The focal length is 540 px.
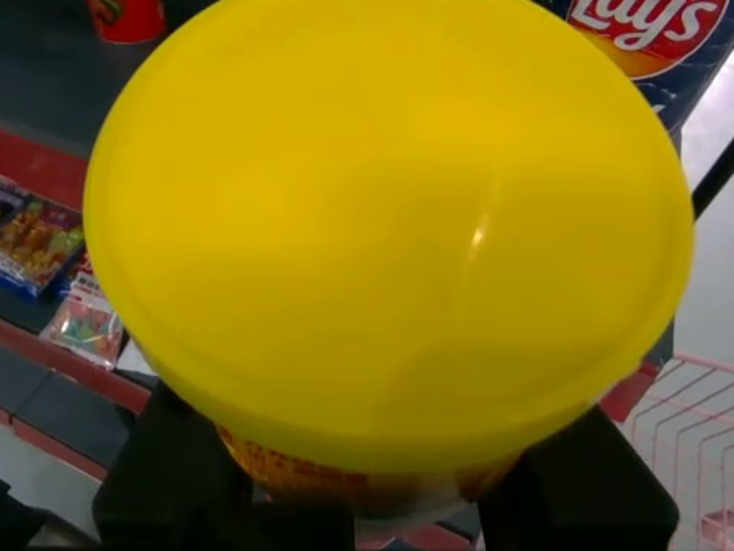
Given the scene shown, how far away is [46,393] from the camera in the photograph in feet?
3.557

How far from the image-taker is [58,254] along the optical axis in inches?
30.54

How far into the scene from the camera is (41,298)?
0.752m

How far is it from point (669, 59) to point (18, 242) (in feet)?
2.868

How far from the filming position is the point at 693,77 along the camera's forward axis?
203 mm

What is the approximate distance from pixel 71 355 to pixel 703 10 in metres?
0.770

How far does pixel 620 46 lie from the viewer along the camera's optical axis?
0.671 ft

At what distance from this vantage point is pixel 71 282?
2.521 feet

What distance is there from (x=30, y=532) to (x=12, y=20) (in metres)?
0.462

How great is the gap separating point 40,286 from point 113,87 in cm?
46.0

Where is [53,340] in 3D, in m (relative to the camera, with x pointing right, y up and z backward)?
(-0.448, -0.094, -0.717)

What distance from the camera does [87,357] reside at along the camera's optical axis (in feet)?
2.321

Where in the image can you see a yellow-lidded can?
(393, 223)

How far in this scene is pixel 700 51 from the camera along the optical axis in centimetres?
19.5

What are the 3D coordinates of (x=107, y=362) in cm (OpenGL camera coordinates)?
(-36.1, -12.1, -70.6)
